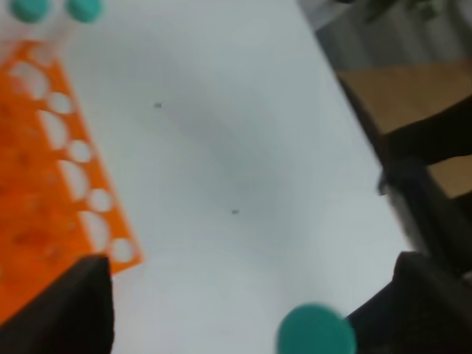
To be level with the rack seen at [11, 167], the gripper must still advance 196 mm.
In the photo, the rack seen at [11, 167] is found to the left of the gripper.
